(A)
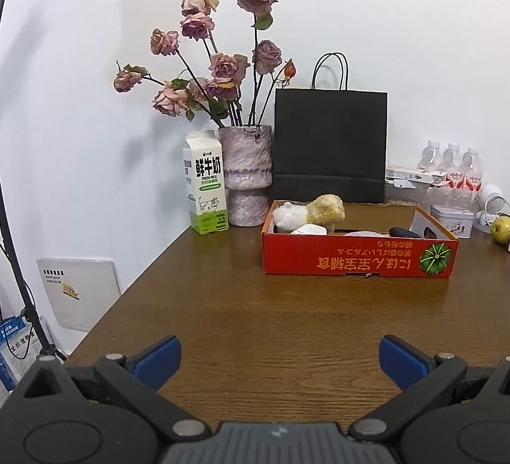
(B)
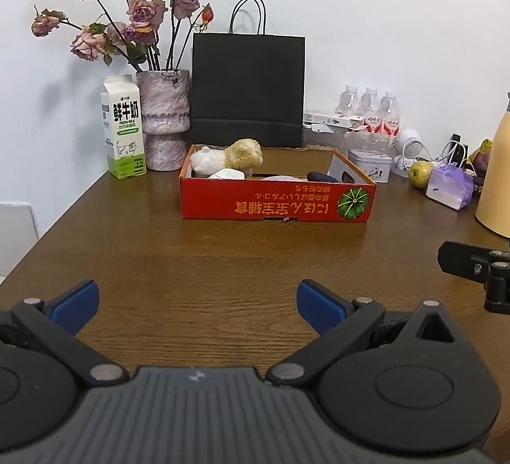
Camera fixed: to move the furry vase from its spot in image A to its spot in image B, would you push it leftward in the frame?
yes
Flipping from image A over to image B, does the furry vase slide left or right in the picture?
left
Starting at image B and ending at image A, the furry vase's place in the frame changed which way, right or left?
right
